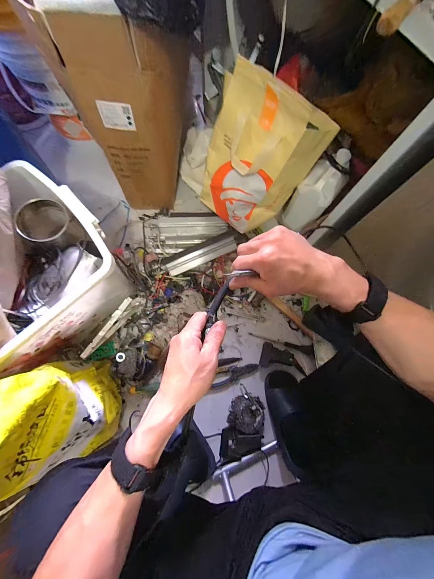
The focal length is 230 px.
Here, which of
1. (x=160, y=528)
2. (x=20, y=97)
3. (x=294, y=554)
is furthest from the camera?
(x=20, y=97)

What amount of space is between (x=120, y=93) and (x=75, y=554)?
776mm

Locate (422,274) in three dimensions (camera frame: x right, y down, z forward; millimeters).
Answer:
(457, -32, 500)

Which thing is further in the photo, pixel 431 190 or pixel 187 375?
pixel 431 190

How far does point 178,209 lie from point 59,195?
17.81 inches

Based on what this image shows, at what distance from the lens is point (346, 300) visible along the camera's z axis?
285 millimetres

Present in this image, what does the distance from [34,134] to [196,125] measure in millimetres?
690

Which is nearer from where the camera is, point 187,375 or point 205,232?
point 187,375

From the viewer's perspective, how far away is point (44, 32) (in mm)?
434

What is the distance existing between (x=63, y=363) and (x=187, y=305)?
1.287 feet

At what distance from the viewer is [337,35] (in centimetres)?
62.8

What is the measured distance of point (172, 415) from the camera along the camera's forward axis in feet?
0.862

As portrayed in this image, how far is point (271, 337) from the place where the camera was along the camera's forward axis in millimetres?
785

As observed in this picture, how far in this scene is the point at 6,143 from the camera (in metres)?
0.641

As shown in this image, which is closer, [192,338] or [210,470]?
[192,338]

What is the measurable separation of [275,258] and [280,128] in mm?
393

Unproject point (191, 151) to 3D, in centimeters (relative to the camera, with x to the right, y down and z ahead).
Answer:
(-10.4, -55.5, 91.0)

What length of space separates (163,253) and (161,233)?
99mm

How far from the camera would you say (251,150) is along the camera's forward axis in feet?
1.858

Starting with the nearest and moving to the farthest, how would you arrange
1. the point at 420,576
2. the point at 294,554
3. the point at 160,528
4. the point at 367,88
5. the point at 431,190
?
the point at 420,576, the point at 294,554, the point at 160,528, the point at 431,190, the point at 367,88

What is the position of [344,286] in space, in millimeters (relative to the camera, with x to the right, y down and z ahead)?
(164, -4, 291)

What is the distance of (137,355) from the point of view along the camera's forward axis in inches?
28.83

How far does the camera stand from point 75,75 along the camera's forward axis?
0.493 meters
